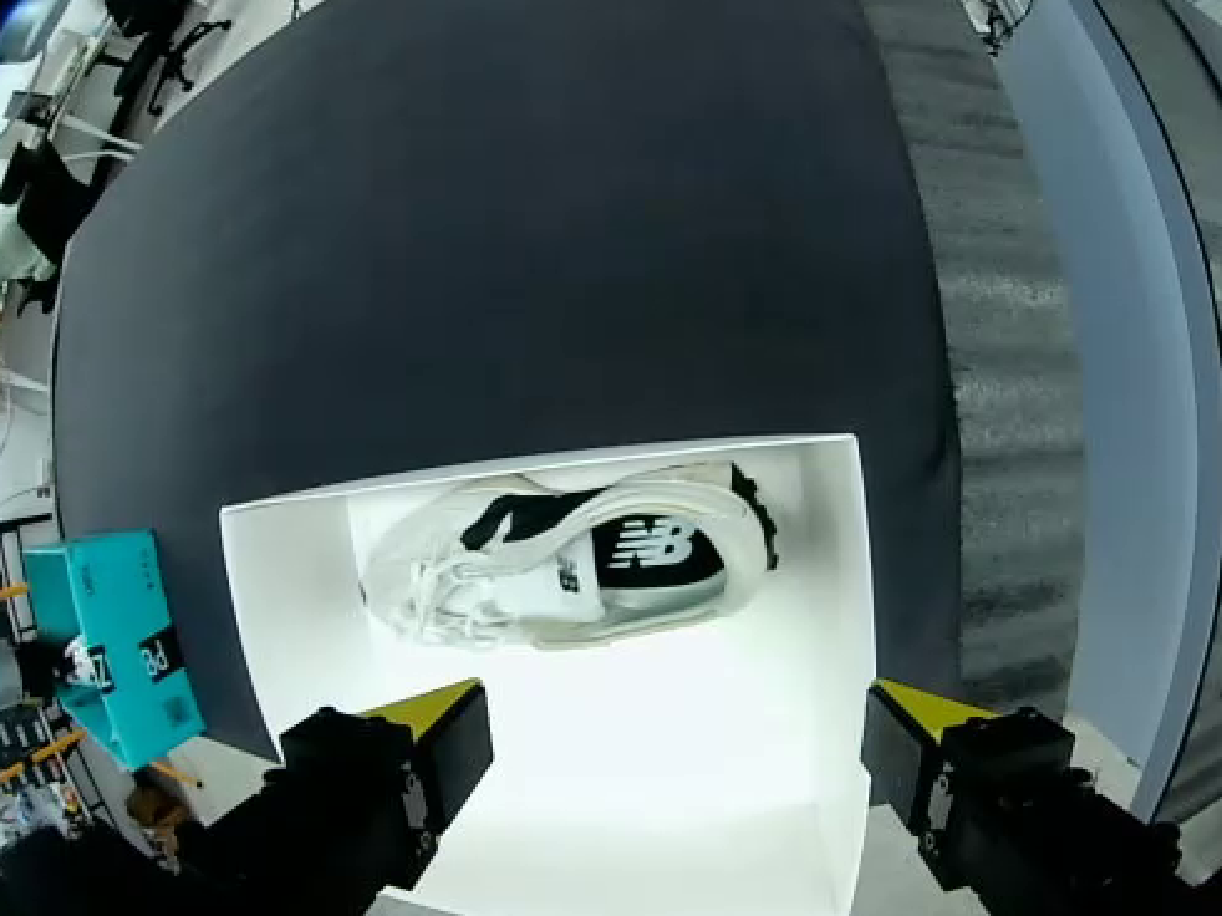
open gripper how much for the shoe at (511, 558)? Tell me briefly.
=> 89 millimetres, roughly.
